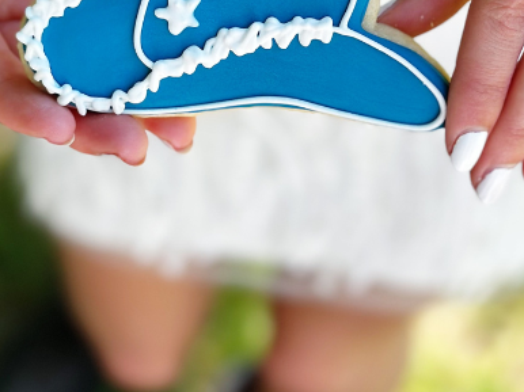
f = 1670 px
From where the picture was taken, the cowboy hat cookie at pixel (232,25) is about 17.5 inches away.
